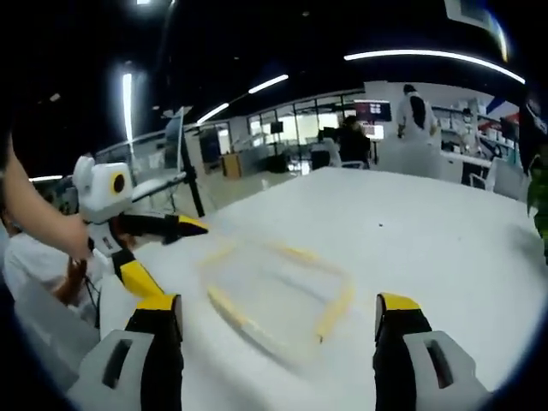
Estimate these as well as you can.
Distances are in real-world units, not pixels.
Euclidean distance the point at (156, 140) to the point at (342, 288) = 18.4 feet
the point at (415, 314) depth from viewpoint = 0.2 feet
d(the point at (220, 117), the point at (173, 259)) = 18.2 feet
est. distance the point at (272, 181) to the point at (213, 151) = 7.7 feet
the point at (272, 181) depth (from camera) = 12.9 feet
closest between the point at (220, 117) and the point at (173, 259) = the point at (173, 259)
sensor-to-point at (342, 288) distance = 0.8 feet
